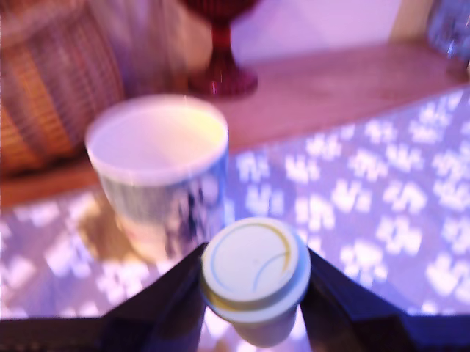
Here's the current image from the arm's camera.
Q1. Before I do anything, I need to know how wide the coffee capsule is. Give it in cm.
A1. 3.3 cm

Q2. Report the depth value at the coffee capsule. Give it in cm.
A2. 9.8 cm

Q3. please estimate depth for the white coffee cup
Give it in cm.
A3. 24.8 cm

